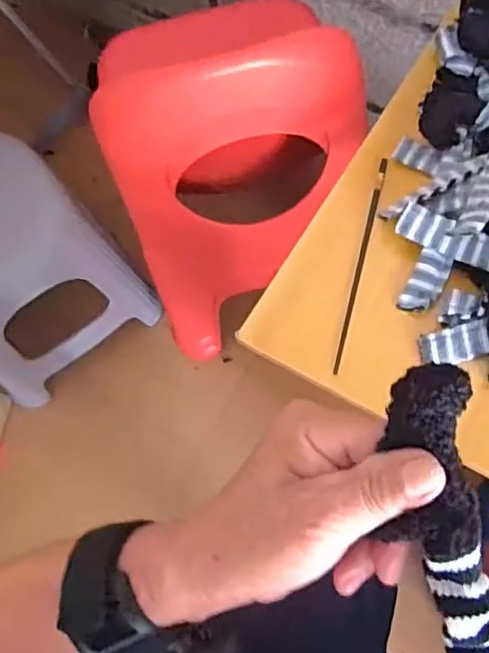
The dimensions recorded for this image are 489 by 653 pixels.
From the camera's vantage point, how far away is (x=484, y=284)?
566 mm

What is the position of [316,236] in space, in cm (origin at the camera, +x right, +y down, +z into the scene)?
(7.5, -8.8, 62.9)

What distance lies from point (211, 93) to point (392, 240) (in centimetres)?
23.4

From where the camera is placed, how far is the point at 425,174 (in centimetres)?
64.4

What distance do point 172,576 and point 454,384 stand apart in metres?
0.143

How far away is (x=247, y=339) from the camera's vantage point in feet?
1.998

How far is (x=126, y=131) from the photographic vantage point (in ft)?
2.323

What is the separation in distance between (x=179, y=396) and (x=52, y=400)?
224 millimetres

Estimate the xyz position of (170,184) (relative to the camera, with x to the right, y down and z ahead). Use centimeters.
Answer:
(-7.8, -15.9, 75.3)

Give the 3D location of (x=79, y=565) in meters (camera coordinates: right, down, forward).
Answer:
(-0.071, 0.107, 0.290)

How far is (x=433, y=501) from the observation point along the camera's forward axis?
228 mm

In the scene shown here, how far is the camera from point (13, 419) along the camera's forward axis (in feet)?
3.909

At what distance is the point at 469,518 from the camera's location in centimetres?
23.0

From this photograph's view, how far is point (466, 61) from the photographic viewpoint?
673 mm

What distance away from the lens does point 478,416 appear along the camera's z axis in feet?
1.800
